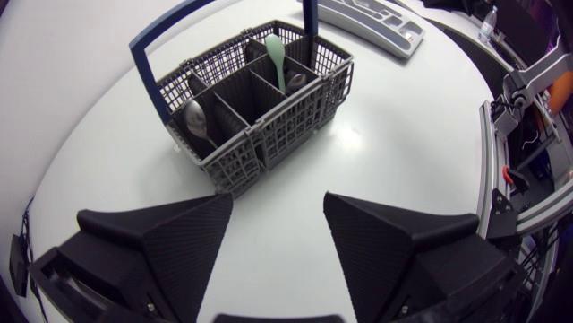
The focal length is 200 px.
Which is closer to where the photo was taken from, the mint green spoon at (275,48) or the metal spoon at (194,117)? The metal spoon.
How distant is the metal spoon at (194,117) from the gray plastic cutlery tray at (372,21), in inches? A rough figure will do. About 21 inches.
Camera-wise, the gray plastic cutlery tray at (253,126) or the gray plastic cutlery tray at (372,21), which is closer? The gray plastic cutlery tray at (253,126).
